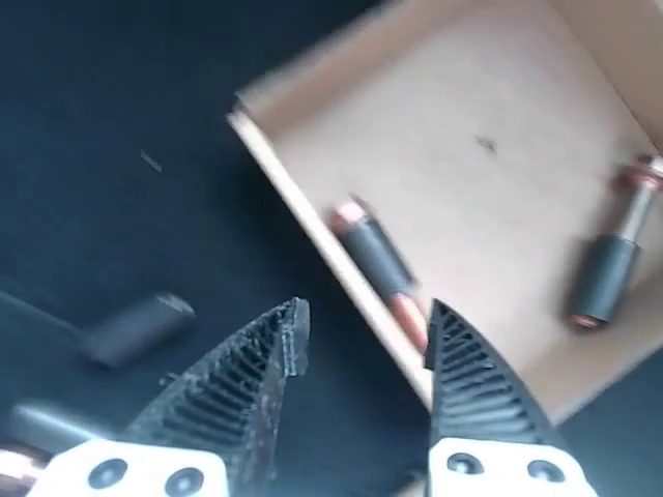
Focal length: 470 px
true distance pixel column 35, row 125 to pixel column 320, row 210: 0.129 m
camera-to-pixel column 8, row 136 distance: 0.202 m
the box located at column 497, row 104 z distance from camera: 0.215 m
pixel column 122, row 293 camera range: 0.203 m
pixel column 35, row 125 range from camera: 0.203 m
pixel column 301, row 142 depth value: 0.206 m
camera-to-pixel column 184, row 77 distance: 0.208 m
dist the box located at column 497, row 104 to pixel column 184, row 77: 0.141 m
